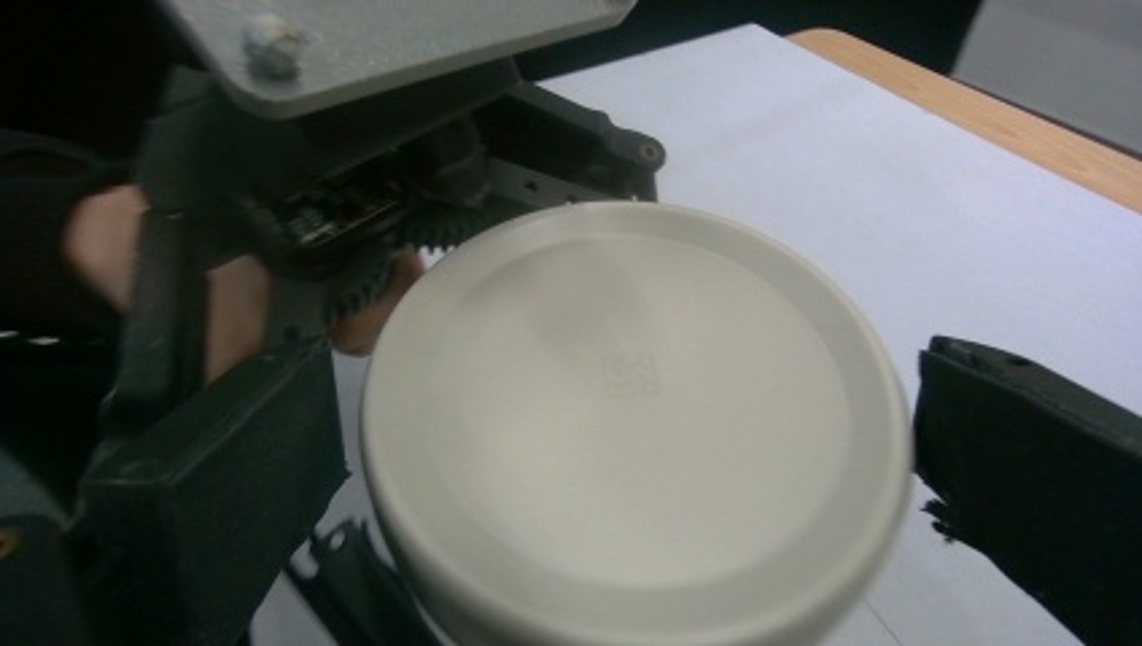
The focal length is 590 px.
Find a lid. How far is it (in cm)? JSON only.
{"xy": [636, 423], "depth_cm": 7.8}
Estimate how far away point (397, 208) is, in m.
0.119
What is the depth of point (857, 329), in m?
0.086
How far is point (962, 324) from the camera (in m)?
0.293
